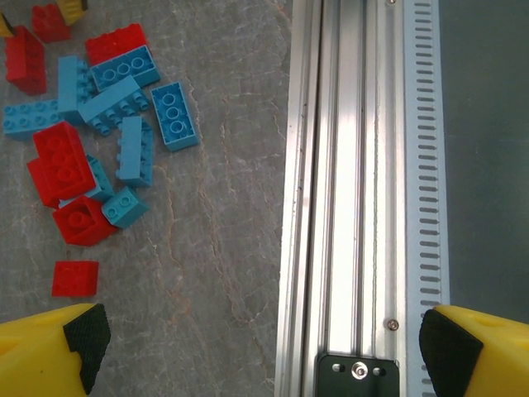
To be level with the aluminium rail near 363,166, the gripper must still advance 25 centimetres.
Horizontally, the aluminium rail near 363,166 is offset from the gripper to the right.
